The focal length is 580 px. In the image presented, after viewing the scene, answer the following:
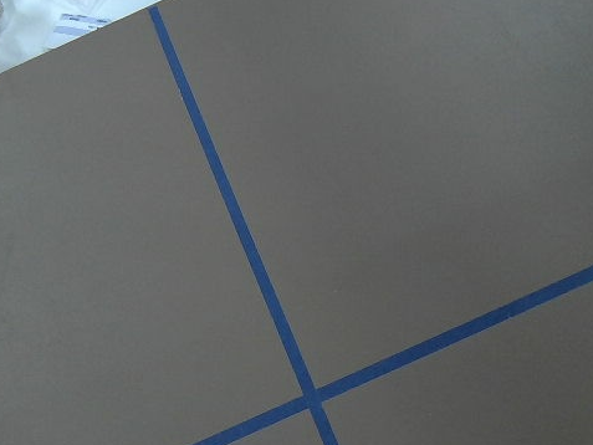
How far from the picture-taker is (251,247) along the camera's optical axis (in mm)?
486

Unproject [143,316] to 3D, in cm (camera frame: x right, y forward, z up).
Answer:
(-12.8, 48.0, -7.8)

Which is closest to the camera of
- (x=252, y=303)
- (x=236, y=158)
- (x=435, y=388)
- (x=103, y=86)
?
(x=435, y=388)

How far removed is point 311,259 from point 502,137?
0.190 metres

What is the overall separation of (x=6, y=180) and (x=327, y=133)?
0.993 ft

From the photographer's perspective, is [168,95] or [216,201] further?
[168,95]

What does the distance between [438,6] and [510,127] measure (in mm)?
135

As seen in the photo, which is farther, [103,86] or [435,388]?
[103,86]

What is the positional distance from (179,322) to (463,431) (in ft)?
0.768

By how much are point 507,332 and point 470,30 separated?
0.877 ft

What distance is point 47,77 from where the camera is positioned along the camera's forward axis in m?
0.562

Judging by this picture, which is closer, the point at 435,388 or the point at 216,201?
the point at 435,388

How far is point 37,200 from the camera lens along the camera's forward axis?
52.4 centimetres

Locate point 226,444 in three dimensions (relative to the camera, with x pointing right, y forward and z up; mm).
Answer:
(-53, 443, -170)

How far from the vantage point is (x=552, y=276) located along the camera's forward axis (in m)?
0.450

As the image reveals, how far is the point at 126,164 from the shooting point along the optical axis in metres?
0.524

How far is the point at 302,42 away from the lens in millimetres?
537

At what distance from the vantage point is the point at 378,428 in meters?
0.434

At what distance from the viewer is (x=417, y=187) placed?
484mm

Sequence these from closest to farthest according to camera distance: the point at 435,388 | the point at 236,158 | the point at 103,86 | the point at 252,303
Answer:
the point at 435,388
the point at 252,303
the point at 236,158
the point at 103,86

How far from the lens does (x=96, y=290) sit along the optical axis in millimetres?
492

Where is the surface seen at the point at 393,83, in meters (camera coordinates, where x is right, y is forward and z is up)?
(0.086, 0.514, 0.123)

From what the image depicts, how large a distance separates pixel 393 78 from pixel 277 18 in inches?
5.07
